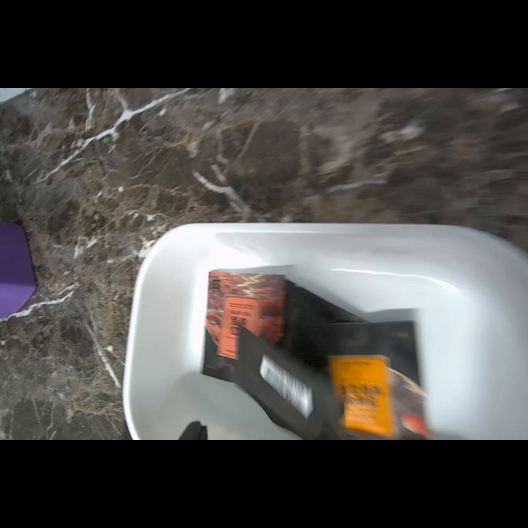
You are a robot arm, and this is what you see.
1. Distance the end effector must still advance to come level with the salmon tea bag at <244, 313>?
Approximately 12.7 cm
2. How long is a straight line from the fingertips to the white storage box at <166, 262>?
Approximately 14.9 cm
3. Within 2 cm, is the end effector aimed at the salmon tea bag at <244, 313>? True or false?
False
